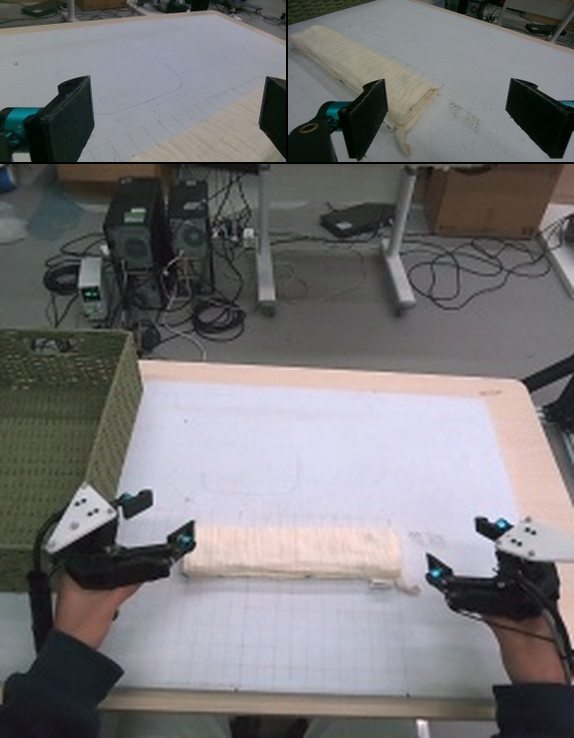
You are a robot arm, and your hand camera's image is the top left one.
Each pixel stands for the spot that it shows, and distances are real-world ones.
I'm wondering how far the spot at x=44, y=22 is from the spot at x=51, y=7. Answer in a sentence. Answer: Going straight from the spot at x=51, y=7 to the spot at x=44, y=22 covers 0.23 m.
Are the camera and the spot at x=245, y=33 more than 0.8 m apart? Answer yes or no. Answer: No.
I need to know: is the spot at x=44, y=22 nearer the camera than the spot at x=224, y=123 is? Answer yes or no. Answer: No.
I'd like the distance from the camera to the spot at x=119, y=17. Answer in a sentence. Answer: The camera is separated from the spot at x=119, y=17 by 2.34 m.
Is the spot at x=147, y=8 nearer than 1 m to the camera or not? Answer yes or no. Answer: No.
For this image, is the spot at x=51, y=7 less than 3 m away from the camera? Answer yes or no. Answer: Yes.
Taking 4 m as the threshold, is the spot at x=107, y=0 beyond it from the camera? Answer yes or no. Answer: No.
